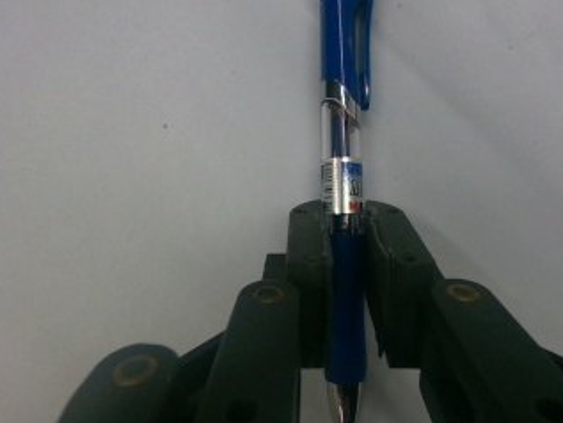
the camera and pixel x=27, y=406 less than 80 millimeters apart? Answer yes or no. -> No
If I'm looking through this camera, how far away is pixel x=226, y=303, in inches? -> 4.6 inches
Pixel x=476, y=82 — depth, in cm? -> 11.2 centimeters
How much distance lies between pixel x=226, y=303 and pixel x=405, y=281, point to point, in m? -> 0.062 meters
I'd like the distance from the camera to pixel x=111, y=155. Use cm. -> 12.3 centimeters
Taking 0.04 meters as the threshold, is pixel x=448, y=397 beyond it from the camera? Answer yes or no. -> Yes
